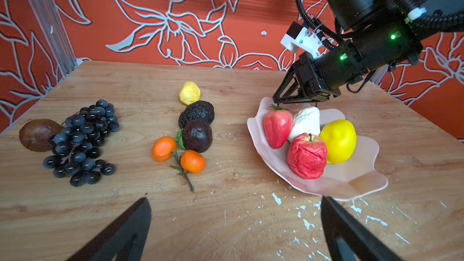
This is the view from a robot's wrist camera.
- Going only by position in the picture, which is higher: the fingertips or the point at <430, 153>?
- The point at <430, 153>.
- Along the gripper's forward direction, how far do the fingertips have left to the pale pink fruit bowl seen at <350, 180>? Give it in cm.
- Approx. 16.1 cm.
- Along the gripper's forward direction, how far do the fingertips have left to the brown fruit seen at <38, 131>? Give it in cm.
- Approx. 17.6 cm.
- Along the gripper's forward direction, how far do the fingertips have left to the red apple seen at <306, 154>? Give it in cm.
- Approx. 16.8 cm.
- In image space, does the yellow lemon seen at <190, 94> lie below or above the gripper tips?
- Above.
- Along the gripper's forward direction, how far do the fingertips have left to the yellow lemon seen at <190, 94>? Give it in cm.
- Approx. 33.7 cm.
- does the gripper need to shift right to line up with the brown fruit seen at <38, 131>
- No.
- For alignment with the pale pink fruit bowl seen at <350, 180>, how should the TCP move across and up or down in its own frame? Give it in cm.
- 21.1 cm right; 16.4 cm down.
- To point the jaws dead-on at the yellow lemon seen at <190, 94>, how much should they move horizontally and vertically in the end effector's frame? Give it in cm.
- 10.5 cm left; 7.8 cm down.
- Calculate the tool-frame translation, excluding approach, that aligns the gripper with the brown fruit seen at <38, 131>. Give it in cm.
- 31.4 cm left; 7.1 cm down.
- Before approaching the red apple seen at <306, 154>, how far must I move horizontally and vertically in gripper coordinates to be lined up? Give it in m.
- 0.126 m right; 0.112 m down.
